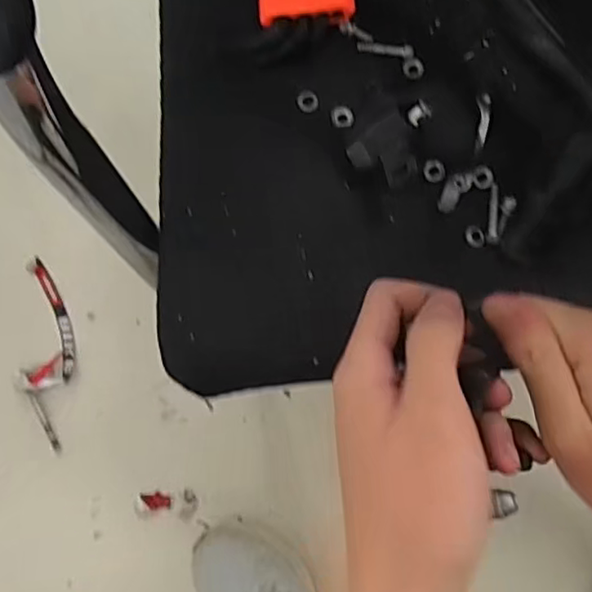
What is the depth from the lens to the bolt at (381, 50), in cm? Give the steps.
Edges: (356, 47), (414, 52)
Actual span parallel to the image plane: about 3.4 cm
Apparent span = sqrt((414 - 356)^2 + (52 - 47)^2) = 58 px
Focal length: about 610 px
Distance = focal length * actual span / apparent span = 610 * 3.4 / 58 = 35.8 cm
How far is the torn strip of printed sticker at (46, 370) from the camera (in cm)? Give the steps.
Edges: (35, 256), (60, 452)
Actual span parallel to the image plane: about 25.1 cm
Apparent span = sqrt((60 - 35)^2 + (452 - 256)^2) = 198 px
Distance = focal length * actual span / apparent span = 610 * 25.1 / 198 = 77.3 cm
